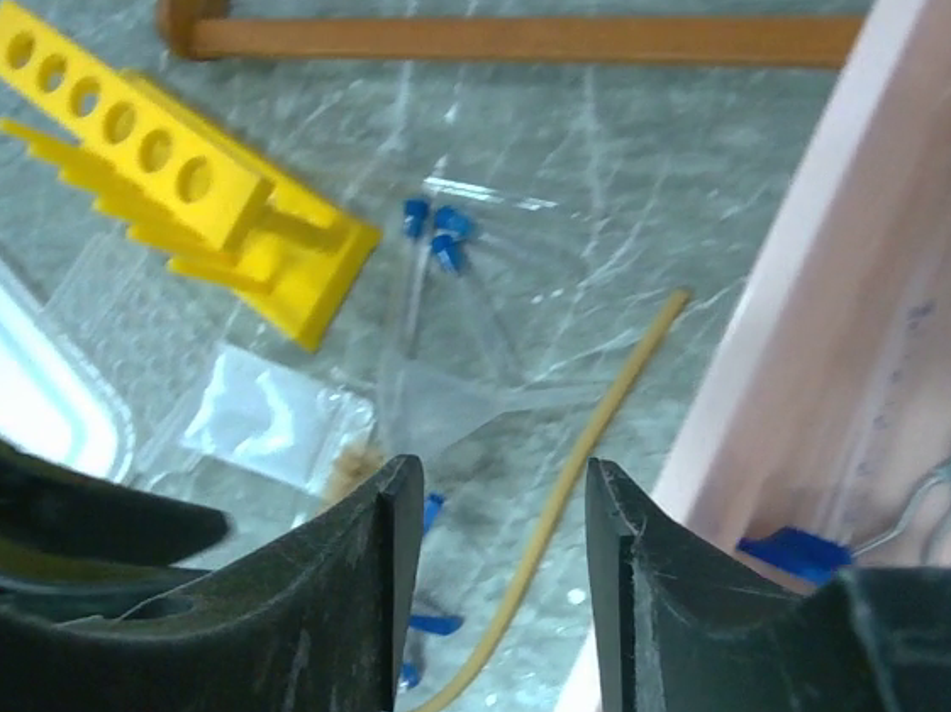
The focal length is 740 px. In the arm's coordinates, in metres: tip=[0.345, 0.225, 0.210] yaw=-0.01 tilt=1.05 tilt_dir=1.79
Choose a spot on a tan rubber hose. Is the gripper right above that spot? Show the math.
Tan rubber hose: at (426, 711)
Where the gripper would land: (683, 480)
Offset right in the image ≈ -0.133 m
Offset up in the image ≈ -0.114 m
Image right, in the arm's axes = (cos(yaw), sin(yaw)) = (cos(-0.01), sin(-0.01)) = (1.000, -0.010)
Image up, in the arm's axes = (-sin(yaw), cos(yaw)) = (0.010, 1.000)
Move = offset right × image right + offset up × image up = -0.133 × (1.000, -0.010) + (-0.114) × (0.010, 1.000) = (-0.134, -0.113) m
Goal = tip + move = (0.345, 0.225) + (-0.134, -0.113) = (0.211, 0.112) m
Distance to move = √((-0.134)² + (-0.113)²) = 0.175 m
Lined up (within 0.02 m)? 0.175 ≥ 0.02, so no
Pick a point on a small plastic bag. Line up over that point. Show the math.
Small plastic bag: at (277, 422)
Where the gripper would land: (683, 480)
Offset right in the image ≈ -0.215 m
Offset up in the image ≈ 0.032 m
Image right, in the arm's axes = (cos(yaw), sin(yaw)) = (cos(-0.01), sin(-0.01)) = (1.000, -0.010)
Image up, in the arm's axes = (-sin(yaw), cos(yaw)) = (0.010, 1.000)
Move = offset right × image right + offset up × image up = -0.215 × (1.000, -0.010) + 0.032 × (0.010, 1.000) = (-0.215, 0.034) m
Goal = tip + move = (0.345, 0.225) + (-0.215, 0.034) = (0.130, 0.259) m
Distance to move = √((-0.215)² + 0.034²) = 0.218 m
Lined up before moving (within 0.02 m)? 0.218 ≥ 0.02, so no
